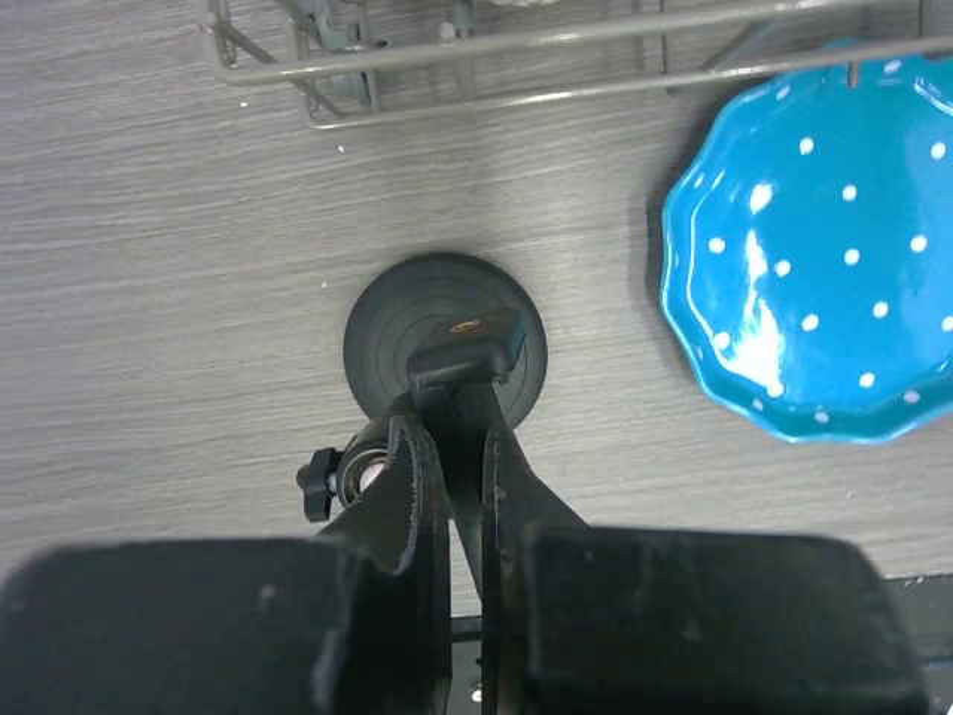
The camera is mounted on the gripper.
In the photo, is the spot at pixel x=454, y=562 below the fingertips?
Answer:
yes
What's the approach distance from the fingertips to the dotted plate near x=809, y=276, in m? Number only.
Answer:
0.144
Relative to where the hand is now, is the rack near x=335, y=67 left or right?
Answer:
left
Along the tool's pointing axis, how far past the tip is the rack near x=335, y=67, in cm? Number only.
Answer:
7.1
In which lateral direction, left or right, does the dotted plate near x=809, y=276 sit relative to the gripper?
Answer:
right
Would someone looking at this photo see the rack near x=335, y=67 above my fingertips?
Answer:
yes
